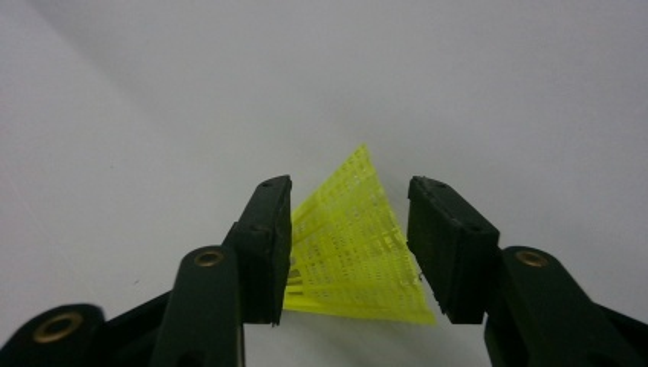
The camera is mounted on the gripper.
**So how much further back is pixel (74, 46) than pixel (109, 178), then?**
3.7 centimetres

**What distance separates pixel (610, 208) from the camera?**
14.6 centimetres

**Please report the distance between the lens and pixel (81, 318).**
5.5 centimetres

